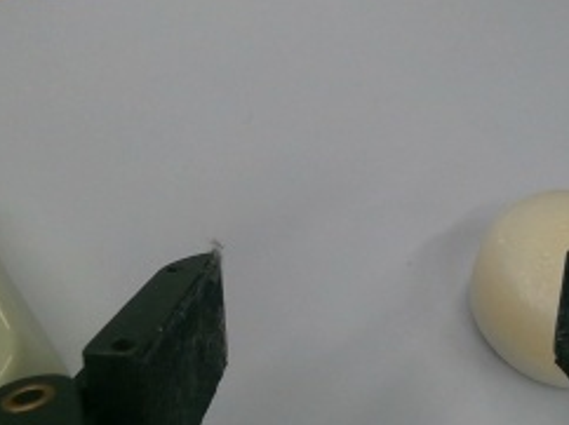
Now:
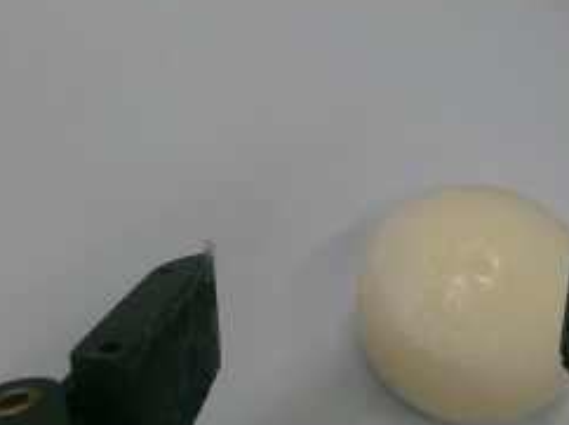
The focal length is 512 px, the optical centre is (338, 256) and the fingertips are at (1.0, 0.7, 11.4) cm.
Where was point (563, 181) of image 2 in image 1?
out of view
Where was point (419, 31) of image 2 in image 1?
[505, 69]
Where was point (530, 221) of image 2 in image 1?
out of view
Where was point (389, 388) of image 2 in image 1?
[501, 358]
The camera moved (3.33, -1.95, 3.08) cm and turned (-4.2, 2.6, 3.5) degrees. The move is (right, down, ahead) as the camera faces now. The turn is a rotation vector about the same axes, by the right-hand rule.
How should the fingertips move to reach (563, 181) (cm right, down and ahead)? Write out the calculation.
In image 1: out of view, so can't triangulate
Estimated depth ≈ 19.7 cm
Right of the camera = (x - centre x) · depth / focal length = (563 - 338) · 19.7 / 512 = 8.7 cm
Down from the camera = (y - centre y) · depth / focal length = (181 - 256) · 19.7 / 512 = -2.9 cm
Offset = (right, down, depth) - fingertips = (8.7, -2.9, 19.7) - (1.0, 0.7, 11.4) = (7.7, -3.6, 8.3) cm
Between the fingers? no
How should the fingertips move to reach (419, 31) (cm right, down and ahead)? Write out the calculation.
In image 1: (505, 69)
Lens distortion: small
With the camera's turn undone = (505, 69) rotated by (4.2, -2.6, -3.5) degrees = (471, 19)
Shift in x = 471 - 419 = 52 px
Pixels from centre = 471 - 338 = 133 px
Depth = (focal length · move right - pixels from centre · move ahead) / shift = (512 · 3.33 - 133 · 3.08) / 52 = (1704.96 - 409.64) / 52 = 1295.32 / 52 = 24.9 cm
Right of the camera = (x - centre x) · depth / focal length = (419 - 338) · 24.9 / 512 = 3.9 cm
Down from the camera = (y - centre y) · depth / focal length = (31 - 256) · 24.9 / 512 = -10.9 cm
Offset = (right, down, depth) - fingertips = (3.9, -10.9, 24.9) - (1.0, 0.7, 11.4) = (2.9, -11.6, 13.5) cm
Between the fingers? no
